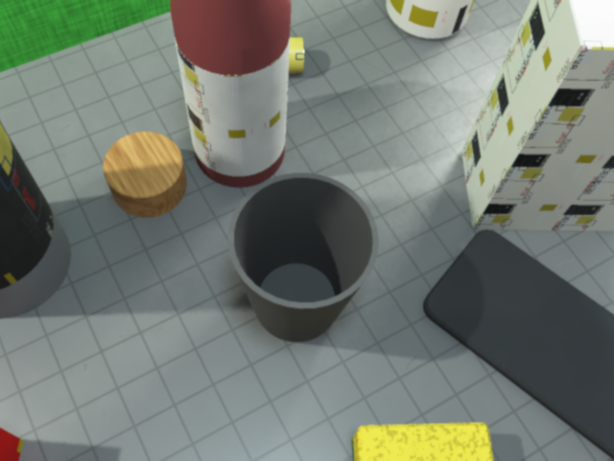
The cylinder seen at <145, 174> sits 427 mm from the camera.
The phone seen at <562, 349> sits 410 mm from the camera.
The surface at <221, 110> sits 383 mm from the camera.
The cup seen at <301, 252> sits 419 mm from the camera.
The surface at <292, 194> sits 370 mm from the camera.
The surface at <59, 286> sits 418 mm from the camera.
